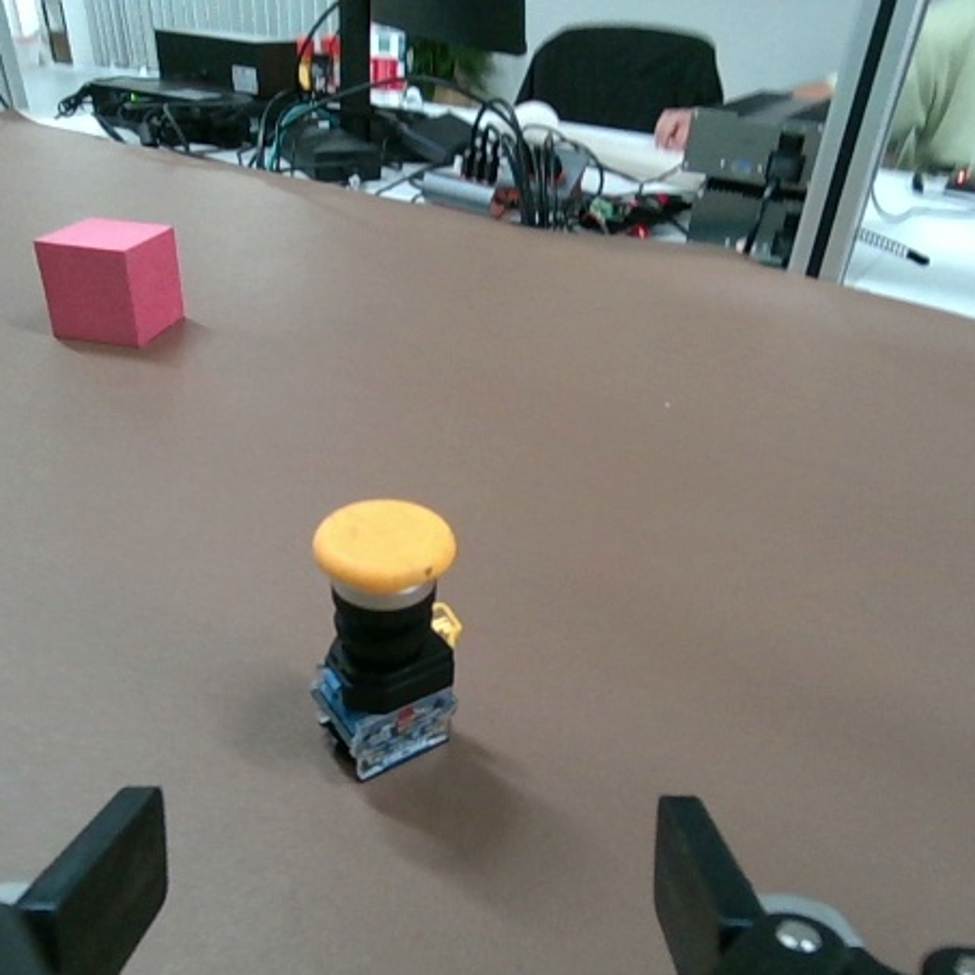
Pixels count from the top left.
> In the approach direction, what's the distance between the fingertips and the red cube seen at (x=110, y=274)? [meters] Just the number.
0.335
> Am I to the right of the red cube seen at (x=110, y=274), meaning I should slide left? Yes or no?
Yes
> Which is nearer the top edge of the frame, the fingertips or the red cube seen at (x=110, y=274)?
The red cube seen at (x=110, y=274)
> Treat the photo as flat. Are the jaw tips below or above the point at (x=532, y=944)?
Above
